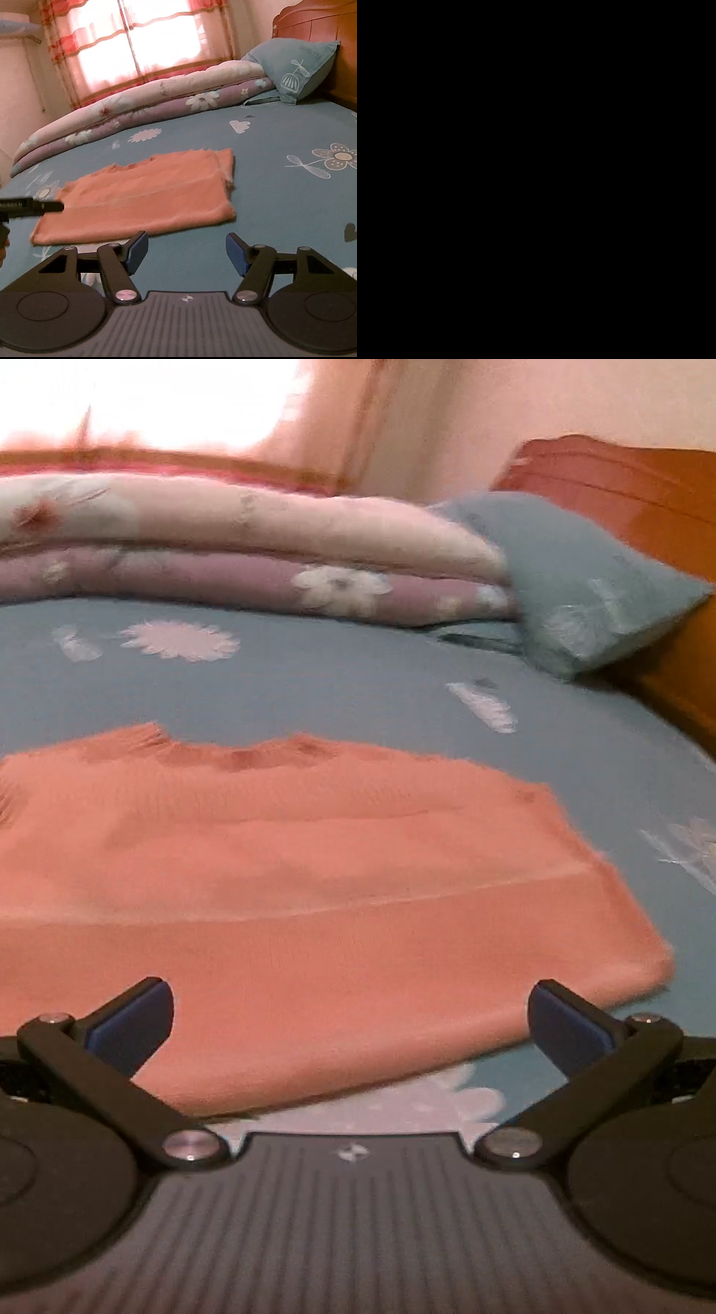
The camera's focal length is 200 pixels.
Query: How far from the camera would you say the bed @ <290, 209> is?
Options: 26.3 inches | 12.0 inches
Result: 12.0 inches
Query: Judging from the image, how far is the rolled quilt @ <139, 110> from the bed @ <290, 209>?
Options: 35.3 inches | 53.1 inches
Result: 35.3 inches
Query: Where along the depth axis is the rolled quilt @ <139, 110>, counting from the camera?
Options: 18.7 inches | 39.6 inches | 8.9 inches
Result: 39.6 inches
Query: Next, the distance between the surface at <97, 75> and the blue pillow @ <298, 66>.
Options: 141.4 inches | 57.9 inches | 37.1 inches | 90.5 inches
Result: 90.5 inches
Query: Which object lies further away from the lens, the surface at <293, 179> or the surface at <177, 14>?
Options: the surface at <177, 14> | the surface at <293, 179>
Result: the surface at <177, 14>
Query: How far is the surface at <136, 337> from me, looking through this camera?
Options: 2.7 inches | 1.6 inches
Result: 1.6 inches
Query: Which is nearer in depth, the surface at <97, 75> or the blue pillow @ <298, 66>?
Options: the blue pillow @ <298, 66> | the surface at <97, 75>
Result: the blue pillow @ <298, 66>
